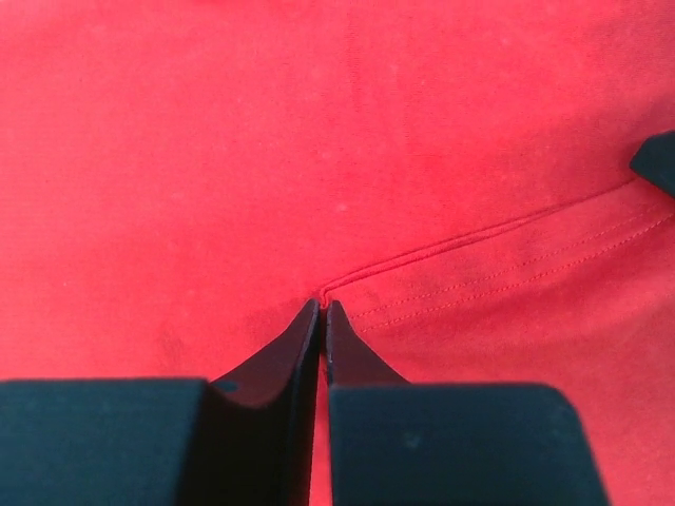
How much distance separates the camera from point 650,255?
0.510ft

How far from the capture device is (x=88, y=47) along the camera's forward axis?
0.156m

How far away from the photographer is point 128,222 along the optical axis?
160 mm

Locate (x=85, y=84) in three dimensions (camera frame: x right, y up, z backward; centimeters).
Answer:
(-9.8, 6.7, -15.7)

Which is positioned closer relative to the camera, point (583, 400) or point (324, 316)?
point (324, 316)

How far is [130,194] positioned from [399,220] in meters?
0.105

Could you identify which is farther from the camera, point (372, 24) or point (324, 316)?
point (372, 24)

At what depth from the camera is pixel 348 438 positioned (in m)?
0.031

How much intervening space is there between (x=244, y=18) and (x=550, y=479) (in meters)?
0.172

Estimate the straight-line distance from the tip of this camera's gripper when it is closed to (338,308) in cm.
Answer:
1.5

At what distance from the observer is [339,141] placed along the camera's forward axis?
157mm

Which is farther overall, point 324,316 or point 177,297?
point 177,297

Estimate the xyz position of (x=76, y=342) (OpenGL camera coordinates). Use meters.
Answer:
(-0.106, -0.034, -0.163)

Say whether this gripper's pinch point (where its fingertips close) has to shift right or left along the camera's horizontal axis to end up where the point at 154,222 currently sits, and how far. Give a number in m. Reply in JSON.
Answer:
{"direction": "left", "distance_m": 0.066}

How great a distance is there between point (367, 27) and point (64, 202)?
0.135 meters

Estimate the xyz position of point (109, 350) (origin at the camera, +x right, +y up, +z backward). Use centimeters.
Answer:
(-9.2, -3.7, -16.3)

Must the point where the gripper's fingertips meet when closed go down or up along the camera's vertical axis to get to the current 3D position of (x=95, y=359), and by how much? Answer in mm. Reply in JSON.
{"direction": "down", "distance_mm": 22}

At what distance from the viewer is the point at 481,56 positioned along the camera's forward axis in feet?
0.502

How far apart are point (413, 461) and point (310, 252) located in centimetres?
13.2

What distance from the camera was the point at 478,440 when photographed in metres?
0.030

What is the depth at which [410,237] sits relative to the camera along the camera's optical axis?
158 mm

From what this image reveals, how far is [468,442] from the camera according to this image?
0.030m

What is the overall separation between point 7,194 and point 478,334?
192mm

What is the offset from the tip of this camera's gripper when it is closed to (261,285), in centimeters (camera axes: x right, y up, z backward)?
(-2.4, 0.8, -1.1)

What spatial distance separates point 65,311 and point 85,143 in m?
0.067
